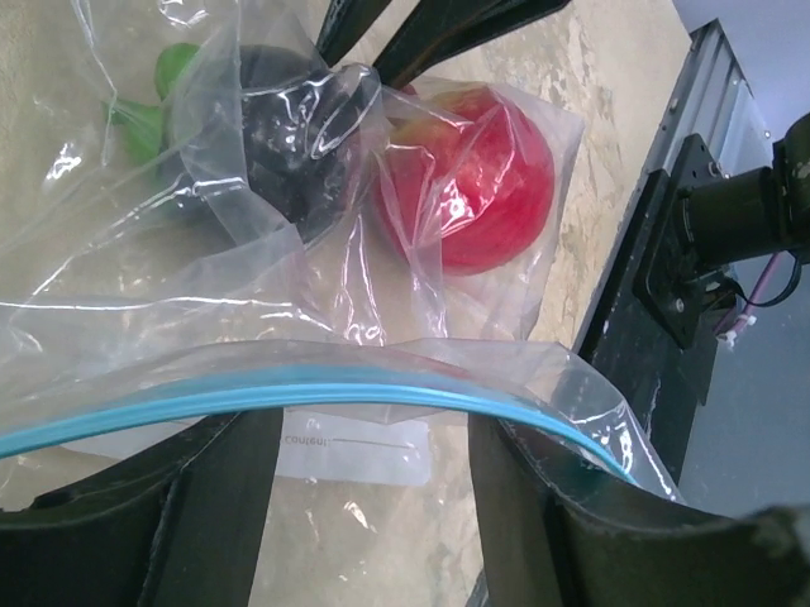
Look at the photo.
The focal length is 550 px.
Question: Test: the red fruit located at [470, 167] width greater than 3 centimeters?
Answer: yes

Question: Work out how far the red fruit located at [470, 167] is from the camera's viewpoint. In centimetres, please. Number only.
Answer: 20.8

